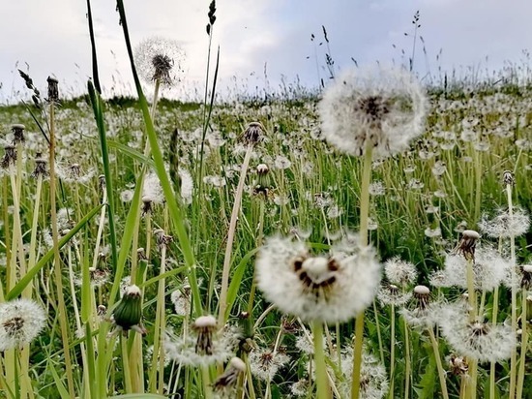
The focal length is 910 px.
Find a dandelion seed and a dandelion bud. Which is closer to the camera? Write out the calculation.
Dandelion seed: pixel (317, 279), depth ≈ 35.4 cm
Dandelion bud: pixel (129, 310), depth ≈ 46.1 cm
Depths: 35.4 < 46.1
Closer to the camera: dandelion seed
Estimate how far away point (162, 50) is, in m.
0.619
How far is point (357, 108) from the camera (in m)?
0.404
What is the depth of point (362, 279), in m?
0.359
